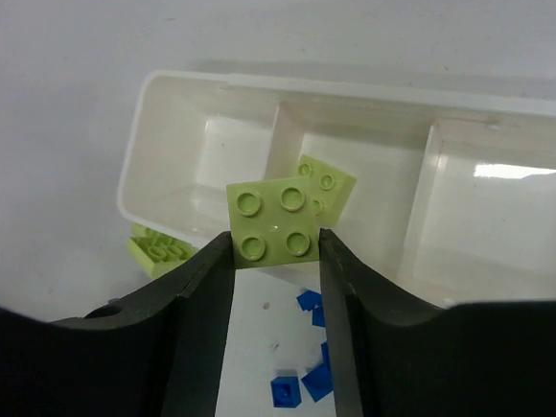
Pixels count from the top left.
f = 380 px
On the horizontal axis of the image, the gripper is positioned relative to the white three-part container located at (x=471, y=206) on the left.
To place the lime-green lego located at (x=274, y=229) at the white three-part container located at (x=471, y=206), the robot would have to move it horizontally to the right in the image.
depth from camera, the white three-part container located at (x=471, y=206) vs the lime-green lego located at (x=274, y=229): farther
